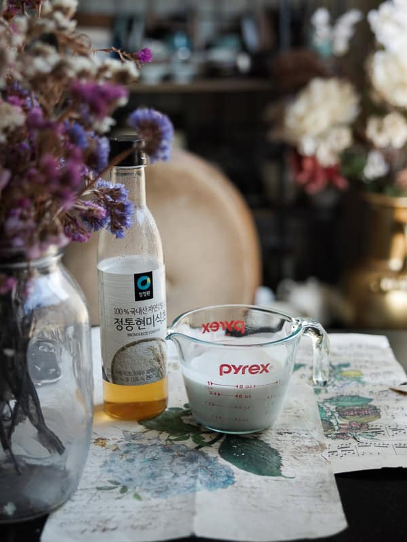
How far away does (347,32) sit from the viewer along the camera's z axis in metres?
1.81

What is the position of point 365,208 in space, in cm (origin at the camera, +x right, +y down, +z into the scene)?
(55, -21, 236)

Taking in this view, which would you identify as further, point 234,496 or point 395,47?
point 395,47

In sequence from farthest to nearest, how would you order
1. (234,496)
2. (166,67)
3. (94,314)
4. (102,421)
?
(166,67) > (94,314) > (102,421) > (234,496)

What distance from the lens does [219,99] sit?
2828 millimetres

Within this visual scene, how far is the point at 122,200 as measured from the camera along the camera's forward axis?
0.61 m

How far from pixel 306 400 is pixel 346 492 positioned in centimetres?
18

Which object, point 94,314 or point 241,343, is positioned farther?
point 94,314

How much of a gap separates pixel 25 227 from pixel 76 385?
6.6 inches

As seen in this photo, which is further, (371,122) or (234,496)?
(371,122)

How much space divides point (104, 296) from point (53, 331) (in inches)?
4.9

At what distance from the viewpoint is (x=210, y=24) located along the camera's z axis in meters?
2.71

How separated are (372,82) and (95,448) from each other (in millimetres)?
1142

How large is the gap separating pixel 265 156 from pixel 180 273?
1415 mm

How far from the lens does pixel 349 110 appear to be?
1.65m

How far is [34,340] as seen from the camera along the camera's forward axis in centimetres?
57

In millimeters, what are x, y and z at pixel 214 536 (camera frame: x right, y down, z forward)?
(8, 211, 546)

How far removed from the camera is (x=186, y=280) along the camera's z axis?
1.47 m

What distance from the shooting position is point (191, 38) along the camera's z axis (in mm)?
2531

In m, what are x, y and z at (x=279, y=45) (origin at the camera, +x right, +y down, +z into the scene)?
(0.28, -0.83, 2.53)

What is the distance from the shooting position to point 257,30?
2545 millimetres

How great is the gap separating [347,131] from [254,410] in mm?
1097

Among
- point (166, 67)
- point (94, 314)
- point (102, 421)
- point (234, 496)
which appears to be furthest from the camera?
point (166, 67)
